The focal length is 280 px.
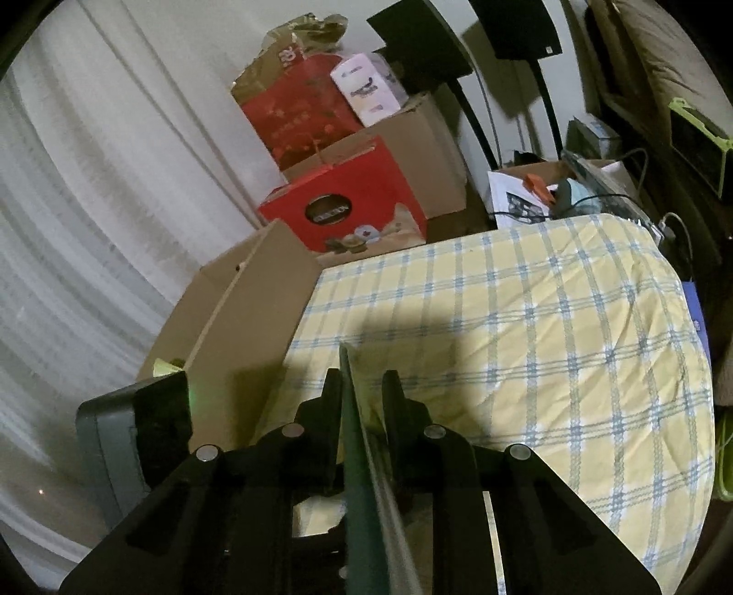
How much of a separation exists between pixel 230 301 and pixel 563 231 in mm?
317

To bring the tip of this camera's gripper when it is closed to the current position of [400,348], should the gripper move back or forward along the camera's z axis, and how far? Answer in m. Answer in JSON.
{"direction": "forward", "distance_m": 0.100}

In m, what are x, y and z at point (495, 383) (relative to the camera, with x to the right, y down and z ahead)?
(0.089, 0.053, 0.167)

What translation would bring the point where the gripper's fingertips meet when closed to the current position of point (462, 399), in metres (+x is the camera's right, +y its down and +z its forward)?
(0.067, 0.028, 0.043)

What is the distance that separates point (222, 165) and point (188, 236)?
0.193 m

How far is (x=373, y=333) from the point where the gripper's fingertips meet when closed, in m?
0.126

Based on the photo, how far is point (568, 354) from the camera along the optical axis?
146mm

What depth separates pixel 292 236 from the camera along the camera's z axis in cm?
32.4

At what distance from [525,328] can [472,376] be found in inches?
2.07

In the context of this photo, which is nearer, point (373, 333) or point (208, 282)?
point (373, 333)

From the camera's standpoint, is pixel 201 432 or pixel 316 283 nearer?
pixel 201 432

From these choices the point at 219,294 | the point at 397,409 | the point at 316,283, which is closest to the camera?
the point at 397,409

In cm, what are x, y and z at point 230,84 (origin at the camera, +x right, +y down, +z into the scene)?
(-32.0, -54.0, 48.4)

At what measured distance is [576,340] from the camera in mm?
148

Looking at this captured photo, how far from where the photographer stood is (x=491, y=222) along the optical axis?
53.1 cm

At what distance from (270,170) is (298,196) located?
14.3 centimetres

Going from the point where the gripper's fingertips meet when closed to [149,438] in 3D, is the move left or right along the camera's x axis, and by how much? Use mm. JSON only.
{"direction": "left", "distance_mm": 85}

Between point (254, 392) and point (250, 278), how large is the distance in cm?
11.4

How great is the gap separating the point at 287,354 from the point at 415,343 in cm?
14.6

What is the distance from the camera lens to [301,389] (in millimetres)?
254

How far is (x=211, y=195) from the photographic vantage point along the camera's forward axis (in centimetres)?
45.5

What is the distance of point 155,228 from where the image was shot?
390mm

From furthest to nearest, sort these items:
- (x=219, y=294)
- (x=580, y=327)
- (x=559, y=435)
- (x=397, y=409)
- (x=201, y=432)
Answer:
(x=219, y=294)
(x=201, y=432)
(x=580, y=327)
(x=559, y=435)
(x=397, y=409)

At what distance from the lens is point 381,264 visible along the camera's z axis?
0.314m

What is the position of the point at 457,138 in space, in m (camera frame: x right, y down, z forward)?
(0.315, -0.534, 0.765)

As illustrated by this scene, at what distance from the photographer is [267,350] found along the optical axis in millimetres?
275

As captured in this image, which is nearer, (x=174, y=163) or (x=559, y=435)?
(x=559, y=435)
